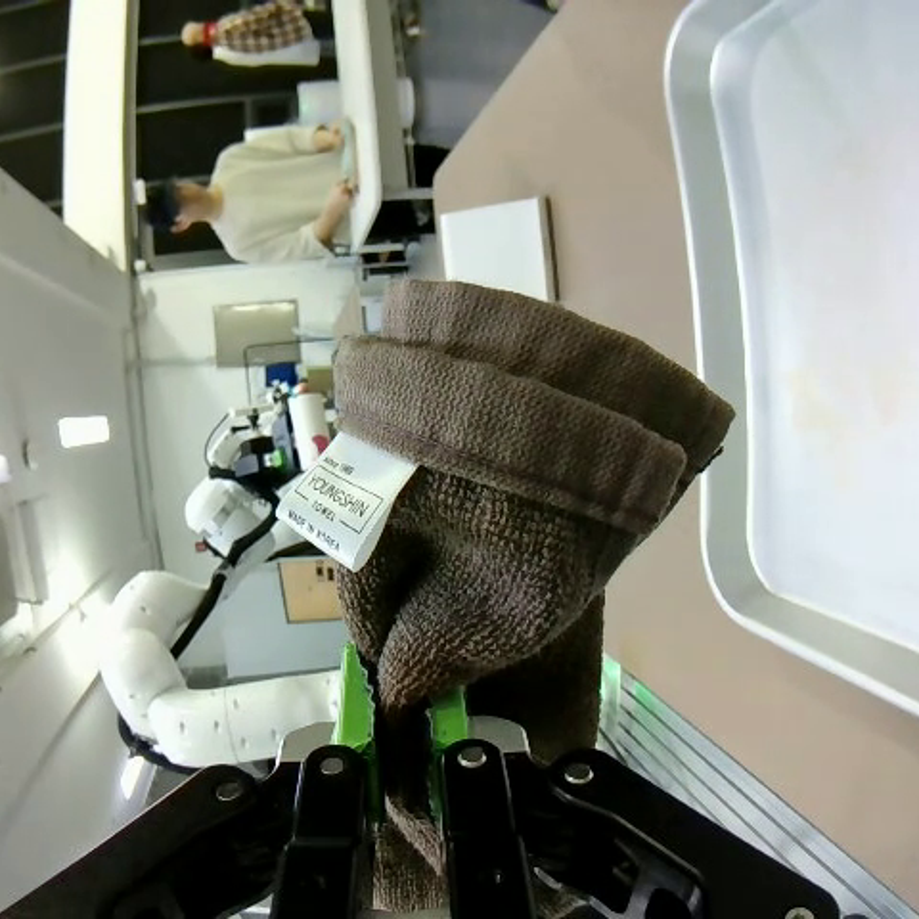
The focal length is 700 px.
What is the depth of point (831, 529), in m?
0.306
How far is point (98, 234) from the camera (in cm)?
521.4
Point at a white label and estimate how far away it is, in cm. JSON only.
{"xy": [347, 502], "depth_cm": 12.1}
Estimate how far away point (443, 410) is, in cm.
11.1
